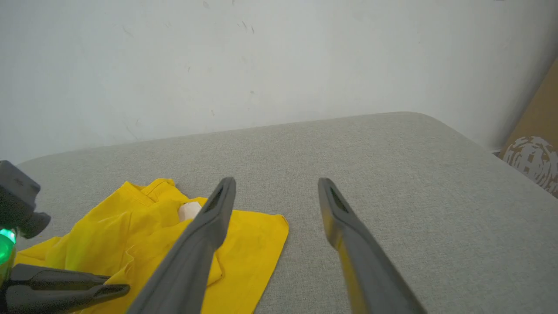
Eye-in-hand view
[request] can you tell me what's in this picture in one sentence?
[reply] a crumpled yellow cloth lies on a grey table against a white wall, with dark gripper fingers in front and another dark gripper with a green light at the left edge.
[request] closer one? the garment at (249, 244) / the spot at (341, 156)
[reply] The garment at (249, 244).
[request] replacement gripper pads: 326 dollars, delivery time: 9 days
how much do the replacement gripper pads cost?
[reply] 326 dollars
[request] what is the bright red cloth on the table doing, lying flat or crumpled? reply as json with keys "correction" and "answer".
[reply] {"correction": "the cloth is yellow, not red", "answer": "crumpled"}
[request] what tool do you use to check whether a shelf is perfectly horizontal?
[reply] a spirit level
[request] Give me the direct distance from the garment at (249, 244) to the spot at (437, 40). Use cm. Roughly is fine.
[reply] 68 centimetres.
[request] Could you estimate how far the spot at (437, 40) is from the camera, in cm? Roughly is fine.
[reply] 55 centimetres.
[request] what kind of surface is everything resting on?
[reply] a grey tabletop
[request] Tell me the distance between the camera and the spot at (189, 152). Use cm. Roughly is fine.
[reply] 42 centimetres.
